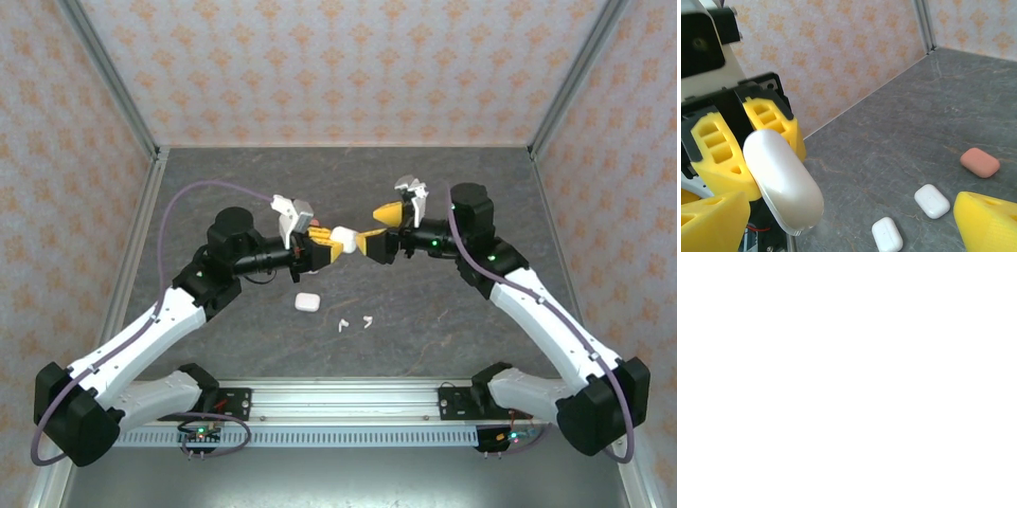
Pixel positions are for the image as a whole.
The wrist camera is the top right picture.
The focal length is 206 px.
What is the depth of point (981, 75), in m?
0.556
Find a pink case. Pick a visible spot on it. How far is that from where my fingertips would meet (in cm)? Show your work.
Where the fingertips would meet: at (851, 201), depth ≈ 9.3 cm
Pink case: at (980, 162), depth ≈ 36.9 cm
Ahead = object depth − fingertip depth = 36.9 − 9.3 = 27.6 cm
Right of the fingertips ≈ 23.4 cm
Down from the fingertips ≈ 3.4 cm
Total distance = √(ahead² + right² + down²) = √(27.6² + 23.4² + 3.4²) = 36.3 cm
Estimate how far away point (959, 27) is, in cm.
67.0
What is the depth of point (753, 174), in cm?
11.2
